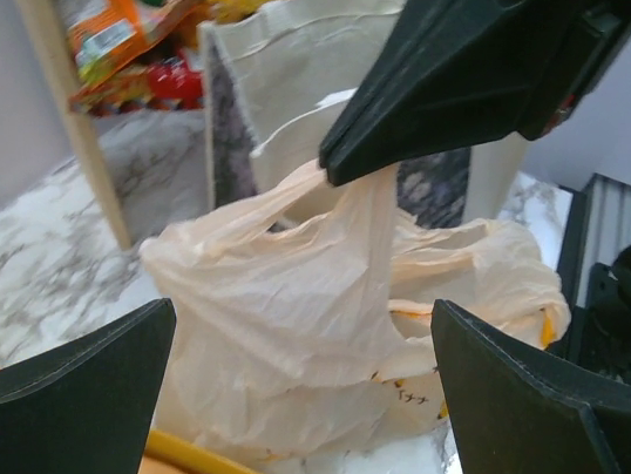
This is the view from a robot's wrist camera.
<question>Give me the depth of pixel column 120, row 381.
[A] 0.051m
[B] 0.110m</question>
<answer>B</answer>
<question>Give the depth of pixel column 77, row 177 relative to the camera.
[A] 0.178m
[B] 0.674m
[C] 0.346m
[D] 1.310m</question>
<answer>B</answer>
<question>I want to know how far pixel column 574, row 149 is from the camera.
[A] 0.161m
[B] 0.766m
[C] 1.671m
[D] 0.351m</question>
<answer>B</answer>
<question>Say whether pixel column 469, row 95 is located less than 0.31m from the camera that shot this.
[A] Yes
[B] No</question>
<answer>A</answer>
<question>Could you figure out which of pixel column 455, row 13 and pixel column 8, row 354 is farther away?
[A] pixel column 455, row 13
[B] pixel column 8, row 354</question>
<answer>B</answer>
<question>How far is pixel column 529, row 440 from where the picture was taken?
[A] 0.038m
[B] 0.080m</question>
<answer>B</answer>
<question>Please estimate how far pixel column 120, row 381 lies from pixel column 8, row 354.
[A] 0.481m
[B] 0.713m
[C] 1.058m</question>
<answer>A</answer>
